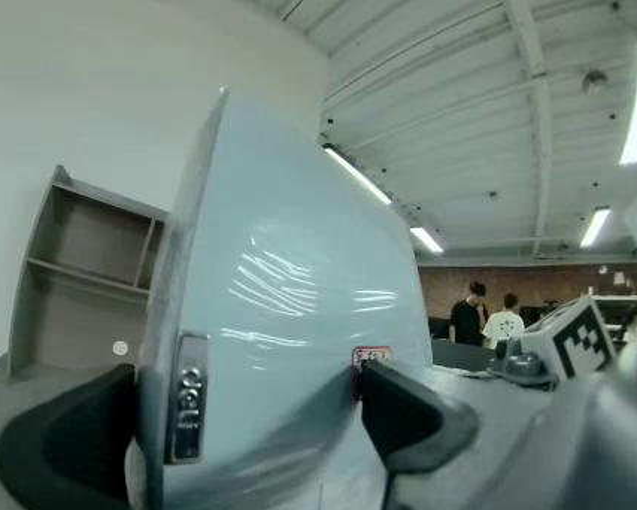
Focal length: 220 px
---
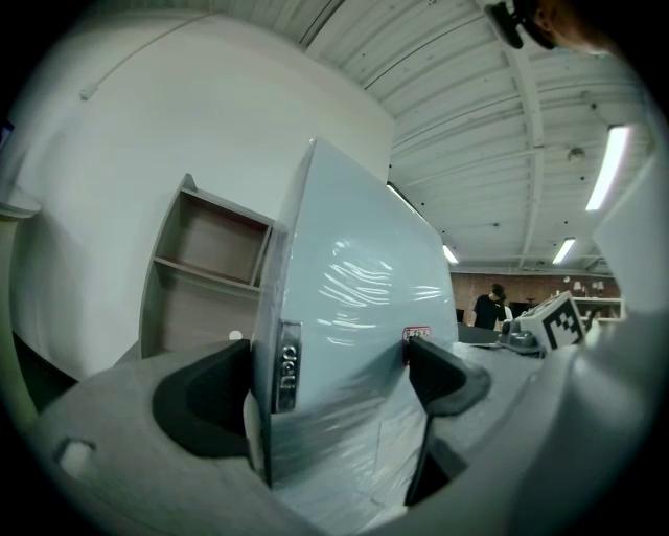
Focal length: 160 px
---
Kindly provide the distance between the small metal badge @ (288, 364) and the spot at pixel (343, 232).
About 80 mm, straight-line.
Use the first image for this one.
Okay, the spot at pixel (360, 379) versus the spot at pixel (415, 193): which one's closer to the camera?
Closer: the spot at pixel (360, 379)
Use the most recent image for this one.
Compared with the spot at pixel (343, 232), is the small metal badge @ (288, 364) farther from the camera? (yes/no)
no
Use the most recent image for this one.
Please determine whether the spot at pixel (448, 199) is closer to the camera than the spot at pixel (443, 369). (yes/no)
no
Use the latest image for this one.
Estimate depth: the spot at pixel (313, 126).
Roughly 725 mm.
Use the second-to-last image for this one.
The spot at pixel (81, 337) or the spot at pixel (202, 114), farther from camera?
I'd go with the spot at pixel (202, 114).
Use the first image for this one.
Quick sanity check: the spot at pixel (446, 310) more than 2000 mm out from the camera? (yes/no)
yes
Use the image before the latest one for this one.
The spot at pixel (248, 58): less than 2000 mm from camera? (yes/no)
yes
